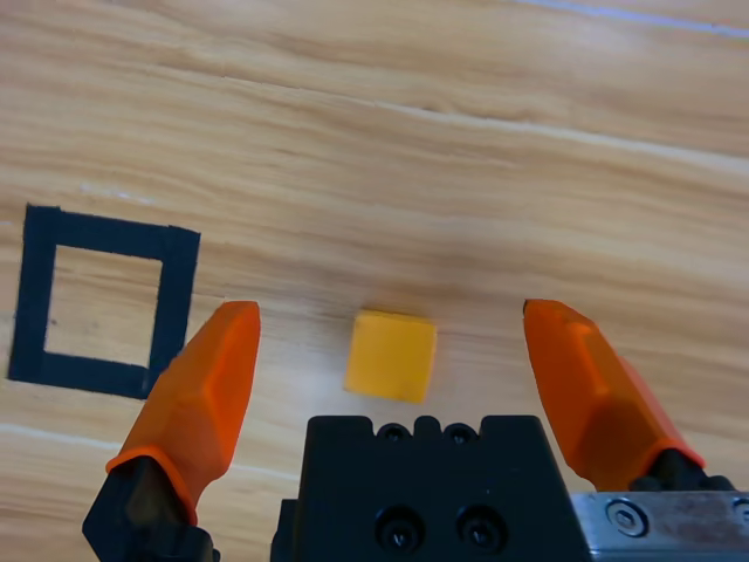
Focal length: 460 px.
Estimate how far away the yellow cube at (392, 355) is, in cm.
24.4
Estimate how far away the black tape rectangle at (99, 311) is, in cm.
26.9
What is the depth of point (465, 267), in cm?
25.7
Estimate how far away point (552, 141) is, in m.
0.25
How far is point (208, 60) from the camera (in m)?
0.25
